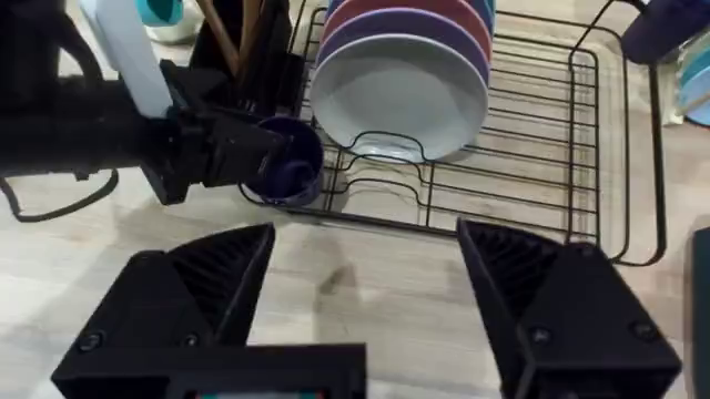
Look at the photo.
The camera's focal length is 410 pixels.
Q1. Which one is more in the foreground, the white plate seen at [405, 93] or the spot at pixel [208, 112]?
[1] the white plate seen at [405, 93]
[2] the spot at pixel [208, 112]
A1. [2] the spot at pixel [208, 112]

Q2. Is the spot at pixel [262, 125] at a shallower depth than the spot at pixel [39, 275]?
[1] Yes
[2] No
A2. [1] Yes

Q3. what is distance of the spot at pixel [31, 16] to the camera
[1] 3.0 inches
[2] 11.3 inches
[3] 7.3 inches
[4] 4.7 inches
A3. [3] 7.3 inches

